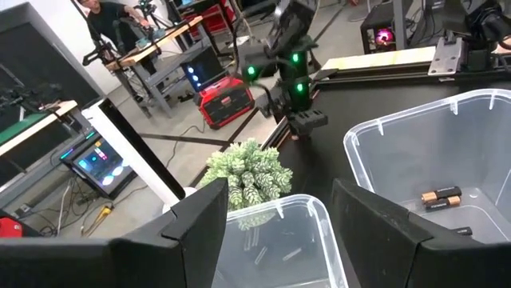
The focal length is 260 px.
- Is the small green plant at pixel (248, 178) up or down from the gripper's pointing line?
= down
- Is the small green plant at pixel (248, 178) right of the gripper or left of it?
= left
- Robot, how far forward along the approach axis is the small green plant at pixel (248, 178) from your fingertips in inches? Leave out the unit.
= 10.4
